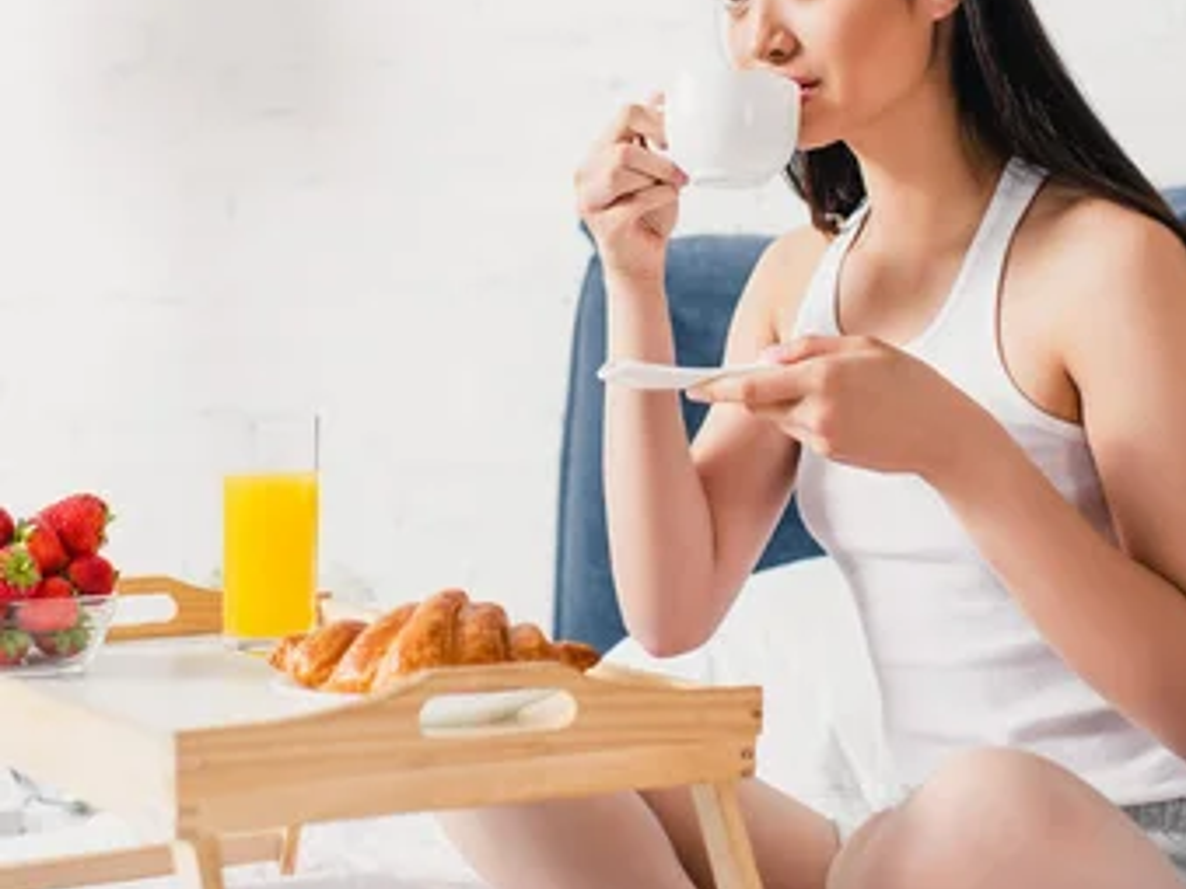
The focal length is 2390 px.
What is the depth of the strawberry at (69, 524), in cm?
161.1
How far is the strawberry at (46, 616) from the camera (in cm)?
149.8
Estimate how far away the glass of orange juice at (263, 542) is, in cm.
170.4
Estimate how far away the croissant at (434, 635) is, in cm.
135.0
